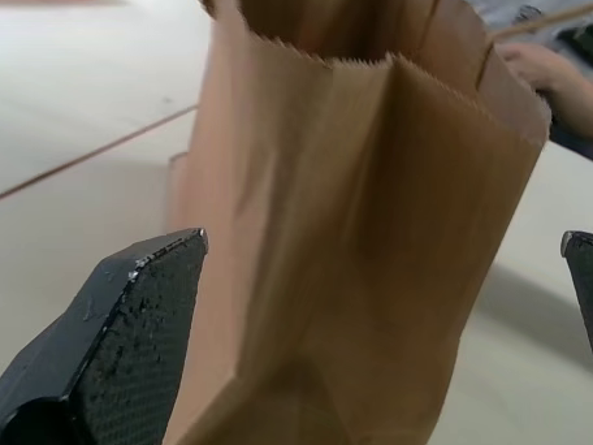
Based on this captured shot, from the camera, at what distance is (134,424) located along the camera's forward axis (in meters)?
0.071

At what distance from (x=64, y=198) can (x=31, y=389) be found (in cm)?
23.5

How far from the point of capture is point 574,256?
0.094 meters

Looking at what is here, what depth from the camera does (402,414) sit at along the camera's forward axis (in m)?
0.171

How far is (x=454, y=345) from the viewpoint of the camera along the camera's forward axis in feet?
0.521

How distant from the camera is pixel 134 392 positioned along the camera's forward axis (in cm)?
7.1

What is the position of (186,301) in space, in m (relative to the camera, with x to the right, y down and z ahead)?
(-0.019, 0.014, 0.092)

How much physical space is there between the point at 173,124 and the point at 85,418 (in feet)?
1.060

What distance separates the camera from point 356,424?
17.2cm

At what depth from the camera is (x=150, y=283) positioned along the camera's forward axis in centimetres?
7.7

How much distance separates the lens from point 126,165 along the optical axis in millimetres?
310

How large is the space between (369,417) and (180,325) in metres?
0.105

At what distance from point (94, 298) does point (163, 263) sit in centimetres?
1.3

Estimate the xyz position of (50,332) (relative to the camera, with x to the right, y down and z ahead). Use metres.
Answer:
(-0.030, 0.014, 0.066)

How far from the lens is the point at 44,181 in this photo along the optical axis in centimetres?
27.9

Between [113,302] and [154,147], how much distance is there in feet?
0.916

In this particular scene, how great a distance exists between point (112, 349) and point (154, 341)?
0.012 metres

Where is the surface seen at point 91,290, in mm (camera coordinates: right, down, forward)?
(-28, 9, 72)
